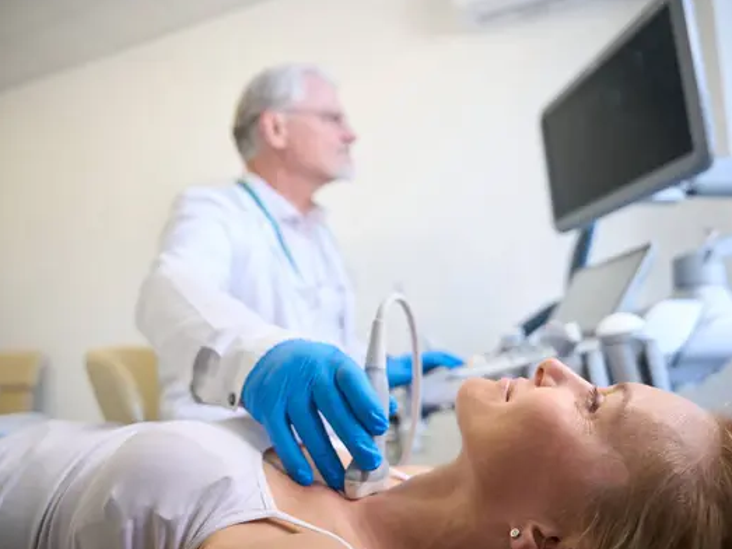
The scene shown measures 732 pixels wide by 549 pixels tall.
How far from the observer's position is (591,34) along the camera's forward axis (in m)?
1.69

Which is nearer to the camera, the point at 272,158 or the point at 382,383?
the point at 382,383

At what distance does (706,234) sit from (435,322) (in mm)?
690

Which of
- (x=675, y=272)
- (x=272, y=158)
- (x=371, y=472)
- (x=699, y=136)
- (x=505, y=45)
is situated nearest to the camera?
(x=371, y=472)

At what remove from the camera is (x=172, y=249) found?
1.09 m

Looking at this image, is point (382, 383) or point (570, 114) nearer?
point (382, 383)

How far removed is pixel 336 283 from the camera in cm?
143

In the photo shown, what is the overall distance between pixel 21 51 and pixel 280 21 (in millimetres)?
725

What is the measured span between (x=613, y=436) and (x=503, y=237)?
1.18 meters

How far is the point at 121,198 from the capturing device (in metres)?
1.97

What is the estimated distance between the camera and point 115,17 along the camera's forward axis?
176 cm

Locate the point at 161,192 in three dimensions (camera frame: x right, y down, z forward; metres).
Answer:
(-0.62, -0.25, 1.95)

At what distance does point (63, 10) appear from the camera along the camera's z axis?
65.3 inches

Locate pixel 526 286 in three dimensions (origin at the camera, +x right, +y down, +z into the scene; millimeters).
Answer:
(423, 31, 1691)

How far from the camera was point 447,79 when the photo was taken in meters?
1.81

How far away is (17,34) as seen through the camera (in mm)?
1693

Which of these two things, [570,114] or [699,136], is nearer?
[699,136]

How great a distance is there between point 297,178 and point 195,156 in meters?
0.65

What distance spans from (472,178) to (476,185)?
0.08 feet

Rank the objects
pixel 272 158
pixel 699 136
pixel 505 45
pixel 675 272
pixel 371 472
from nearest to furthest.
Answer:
1. pixel 371 472
2. pixel 699 136
3. pixel 675 272
4. pixel 272 158
5. pixel 505 45

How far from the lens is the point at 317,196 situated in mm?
1887

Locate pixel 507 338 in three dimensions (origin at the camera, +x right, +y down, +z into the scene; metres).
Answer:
(0.25, 0.11, 1.16)

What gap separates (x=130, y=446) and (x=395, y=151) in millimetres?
1371
